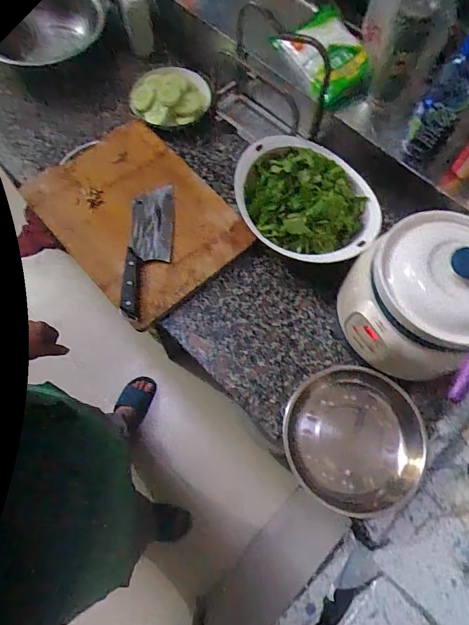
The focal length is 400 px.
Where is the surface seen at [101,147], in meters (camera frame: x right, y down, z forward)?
(-0.276, -0.342, 0.831)

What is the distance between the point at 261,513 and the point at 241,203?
102.1 cm

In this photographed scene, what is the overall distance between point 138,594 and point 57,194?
121.3 cm

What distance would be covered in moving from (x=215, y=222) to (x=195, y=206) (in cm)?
5.1

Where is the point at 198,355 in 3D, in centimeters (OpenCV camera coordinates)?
(-6.4, 7.6, 71.5)

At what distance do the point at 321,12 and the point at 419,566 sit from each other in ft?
3.399

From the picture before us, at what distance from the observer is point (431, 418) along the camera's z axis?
0.694m

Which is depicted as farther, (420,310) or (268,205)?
(268,205)

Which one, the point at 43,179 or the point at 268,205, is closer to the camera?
the point at 268,205

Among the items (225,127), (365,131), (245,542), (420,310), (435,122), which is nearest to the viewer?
(420,310)

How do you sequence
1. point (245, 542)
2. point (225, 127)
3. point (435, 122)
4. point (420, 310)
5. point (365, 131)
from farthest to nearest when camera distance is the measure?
point (245, 542) → point (225, 127) → point (365, 131) → point (435, 122) → point (420, 310)

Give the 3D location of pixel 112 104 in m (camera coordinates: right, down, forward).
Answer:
(-0.270, -0.462, 0.891)

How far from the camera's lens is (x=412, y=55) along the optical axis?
0.663 metres

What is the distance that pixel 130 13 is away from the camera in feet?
3.012

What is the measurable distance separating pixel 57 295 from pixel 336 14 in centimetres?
112.8

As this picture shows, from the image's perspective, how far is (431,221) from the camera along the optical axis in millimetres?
592

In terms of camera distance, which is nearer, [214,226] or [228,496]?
[214,226]

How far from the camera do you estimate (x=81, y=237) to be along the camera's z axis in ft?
2.436

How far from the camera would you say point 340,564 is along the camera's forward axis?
2.055 feet

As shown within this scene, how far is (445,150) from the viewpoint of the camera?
0.703 metres

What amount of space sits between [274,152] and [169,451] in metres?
1.041

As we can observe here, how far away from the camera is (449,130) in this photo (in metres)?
0.665

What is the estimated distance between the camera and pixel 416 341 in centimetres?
57.9
